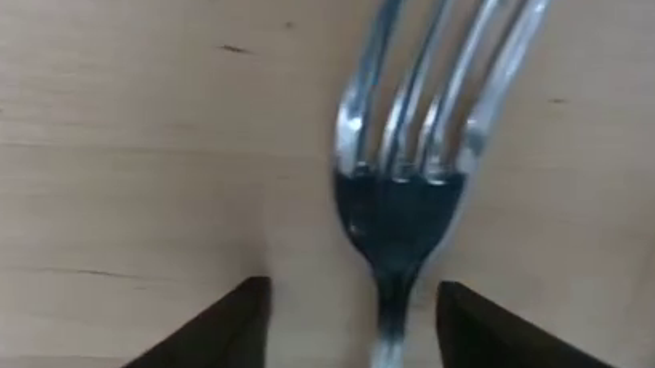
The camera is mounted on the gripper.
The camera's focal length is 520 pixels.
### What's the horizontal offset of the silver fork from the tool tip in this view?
0.8 centimetres right or so.

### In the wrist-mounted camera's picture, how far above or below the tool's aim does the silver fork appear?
About 2.5 centimetres up.

